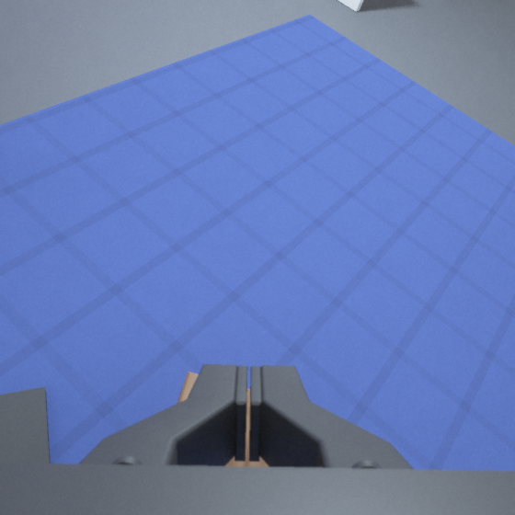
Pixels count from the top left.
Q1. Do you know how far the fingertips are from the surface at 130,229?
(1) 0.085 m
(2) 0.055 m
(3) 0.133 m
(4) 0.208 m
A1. 3

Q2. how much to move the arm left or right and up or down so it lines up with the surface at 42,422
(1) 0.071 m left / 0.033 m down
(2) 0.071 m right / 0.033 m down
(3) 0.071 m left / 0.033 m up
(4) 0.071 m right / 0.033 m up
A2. 1

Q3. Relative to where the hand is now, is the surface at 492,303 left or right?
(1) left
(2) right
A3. 2

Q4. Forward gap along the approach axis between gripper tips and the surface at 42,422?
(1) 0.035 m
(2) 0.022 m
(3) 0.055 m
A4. 1

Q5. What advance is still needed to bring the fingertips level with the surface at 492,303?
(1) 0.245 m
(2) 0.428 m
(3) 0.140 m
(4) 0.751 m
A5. 3

